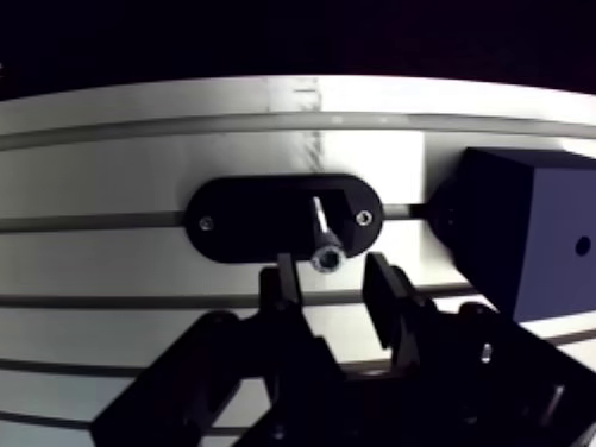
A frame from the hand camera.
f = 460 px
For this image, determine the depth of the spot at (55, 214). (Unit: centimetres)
Depth: 23 centimetres.
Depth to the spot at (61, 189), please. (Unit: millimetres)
Close to 228 millimetres.
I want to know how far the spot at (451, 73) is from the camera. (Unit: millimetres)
234 millimetres or so.
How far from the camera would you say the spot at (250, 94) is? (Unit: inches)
I'd say 9 inches.
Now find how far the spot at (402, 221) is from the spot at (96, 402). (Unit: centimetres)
They're about 23 centimetres apart.
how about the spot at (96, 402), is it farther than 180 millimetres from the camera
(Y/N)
Y
